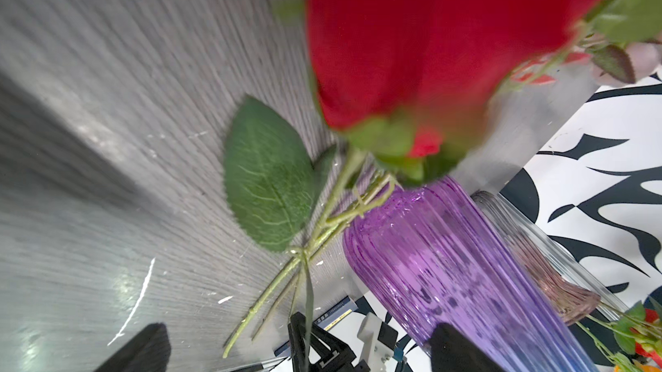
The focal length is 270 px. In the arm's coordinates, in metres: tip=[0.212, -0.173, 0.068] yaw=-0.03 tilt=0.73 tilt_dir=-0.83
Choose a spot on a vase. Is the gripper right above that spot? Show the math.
Vase: at (428, 256)
Where the gripper would land: (221, 204)
Error right in the picture ≈ 0.115 m
Error up in the picture ≈ -0.084 m
Picture right, in the arm's axes = (cos(yaw), sin(yaw)) = (cos(-0.03), sin(-0.03)) = (1.000, -0.030)
Picture up, in the arm's axes = (-sin(yaw), cos(yaw)) = (0.030, 1.000)
Move = error right × picture right + error up × picture up = 0.115 × (1.000, -0.030) + (-0.084) × (0.030, 1.000) = (0.112, -0.087) m
New position = tip + move = (0.212, -0.173) + (0.112, -0.087) = (0.324, -0.260) m
Length of the move = √(0.112² + (-0.087)²) = 0.142 m
Lined up (within 0.02 m)? 0.142 ≥ 0.02, so no
